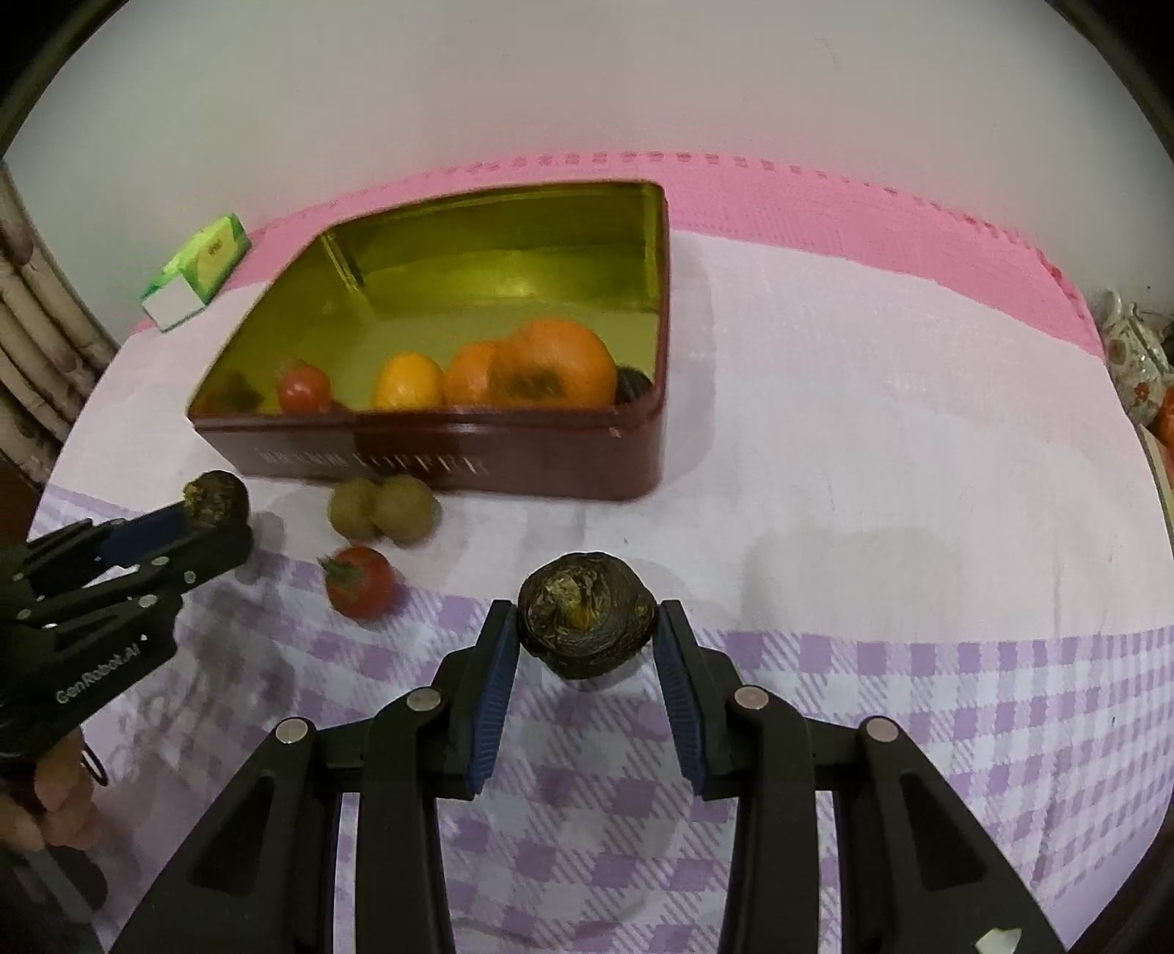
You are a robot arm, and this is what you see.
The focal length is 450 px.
Q1. The orange located at column 552, row 362 — how wide is it in reality? Measure in inches. Just the number.
A1. 1.5

Q2. Which one is more in the foreground, the orange located at column 552, row 362 or the small brown fruit located at column 405, row 505?
A2. orange

Q3. Next, the distance between the orange located at column 552, row 362 and the red tomato located at column 360, row 577. Measure in inches. Just the number.
A3. 3.8

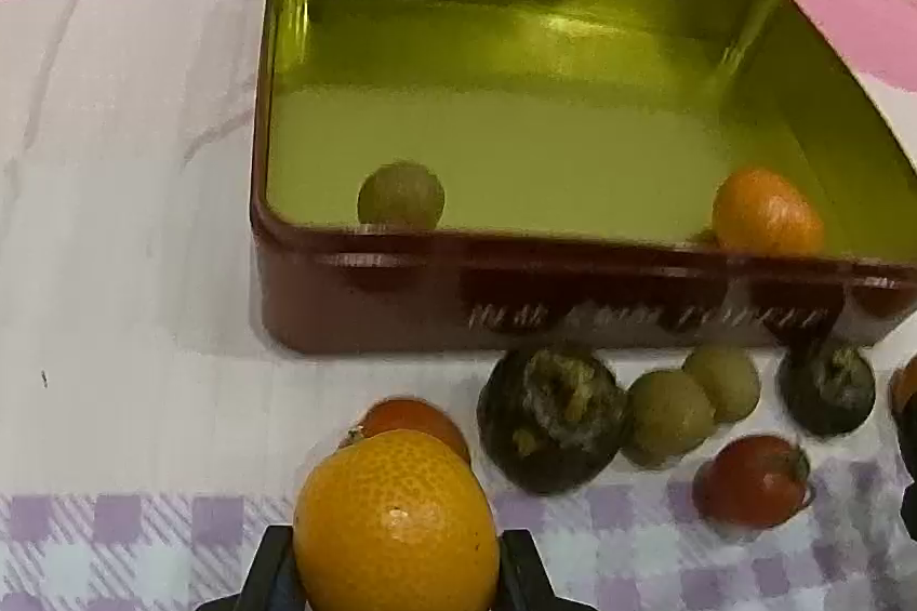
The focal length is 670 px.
Q4. The dark knobbly fruit located at column 550, row 409 — how wide is it in reality? Measure in inches. Just the number.
A4. 1.5

Q5. Which one is more in the foreground, the small orange located at column 394, row 521 or the red tomato located at column 755, row 482?
A5. small orange

Q6. Next, the distance between the small orange located at column 394, row 521 and the dark knobbly fruit located at column 550, row 409. Measure in inches. Just the number.
A6. 2.8

